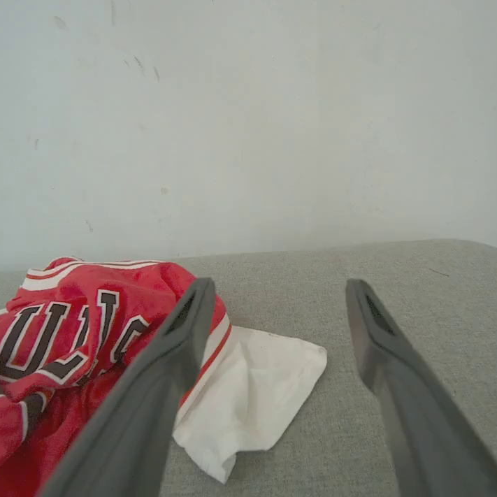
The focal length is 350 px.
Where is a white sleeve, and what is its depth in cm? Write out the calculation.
Pixel: (259, 384)
Endpoints: (206, 473), (285, 337)
Apparent size = √((285 − 206)² + (473 − 337)²) = 157 px
True size ≈ 10.9 cm
Distance from the camera = focal length × true size / apparent size = 350 × 10.9 / 157 = 24.3 cm
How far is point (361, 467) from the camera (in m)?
0.191
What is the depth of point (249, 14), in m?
0.392
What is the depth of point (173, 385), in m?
0.076
